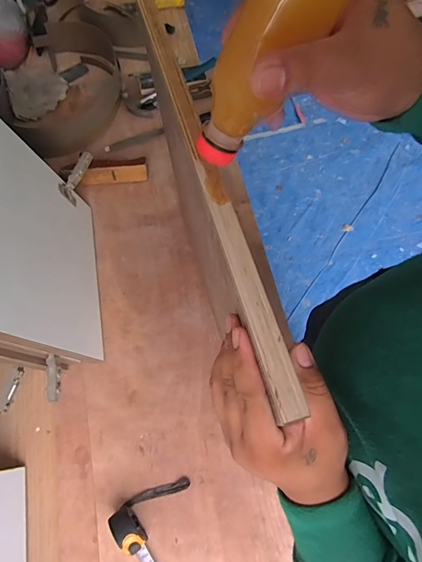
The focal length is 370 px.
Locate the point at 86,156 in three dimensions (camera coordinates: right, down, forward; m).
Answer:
(-0.251, -0.251, 0.720)

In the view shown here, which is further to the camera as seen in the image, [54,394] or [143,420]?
[143,420]

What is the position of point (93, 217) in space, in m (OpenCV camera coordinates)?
(-0.260, -0.140, 0.795)

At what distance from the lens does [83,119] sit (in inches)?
33.73

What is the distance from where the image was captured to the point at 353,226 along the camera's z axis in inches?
60.65

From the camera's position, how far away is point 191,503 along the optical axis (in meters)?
0.61

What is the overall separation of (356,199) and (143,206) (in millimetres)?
1112

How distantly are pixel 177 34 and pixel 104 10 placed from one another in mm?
211

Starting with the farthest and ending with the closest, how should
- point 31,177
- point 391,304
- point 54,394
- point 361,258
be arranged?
point 361,258
point 31,177
point 54,394
point 391,304

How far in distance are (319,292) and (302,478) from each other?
120.4cm

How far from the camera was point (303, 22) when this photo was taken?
20.3 cm

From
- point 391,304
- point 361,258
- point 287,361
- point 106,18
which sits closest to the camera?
point 287,361

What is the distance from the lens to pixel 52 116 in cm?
88.8

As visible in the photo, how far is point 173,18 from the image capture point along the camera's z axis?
104.9 cm

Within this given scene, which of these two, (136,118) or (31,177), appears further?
(136,118)

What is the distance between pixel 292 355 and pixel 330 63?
0.18 m

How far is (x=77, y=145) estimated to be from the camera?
2.786 ft

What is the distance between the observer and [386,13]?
0.21 metres

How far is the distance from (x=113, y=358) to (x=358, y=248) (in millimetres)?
1147

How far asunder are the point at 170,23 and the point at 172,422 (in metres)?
1.07

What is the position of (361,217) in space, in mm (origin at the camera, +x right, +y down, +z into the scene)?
(607, -261, 1573)

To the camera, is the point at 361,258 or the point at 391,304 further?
the point at 361,258

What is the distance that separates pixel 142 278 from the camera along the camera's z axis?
29.83 inches
